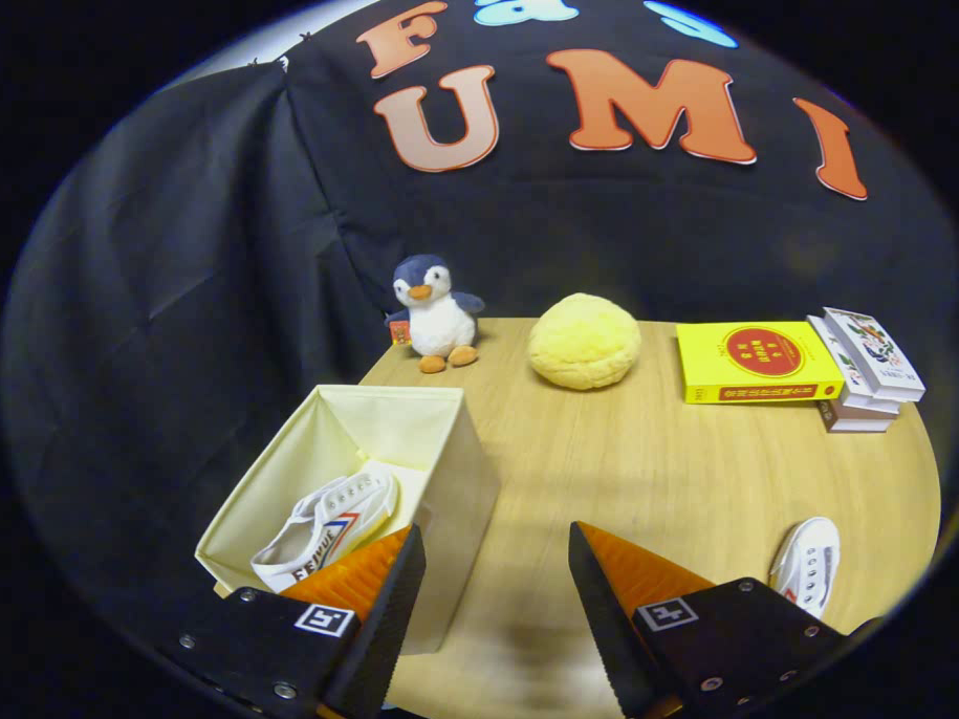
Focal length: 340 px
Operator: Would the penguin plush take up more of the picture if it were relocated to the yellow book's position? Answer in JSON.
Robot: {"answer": "yes"}
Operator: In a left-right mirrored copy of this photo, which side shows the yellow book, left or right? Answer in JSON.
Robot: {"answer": "left"}
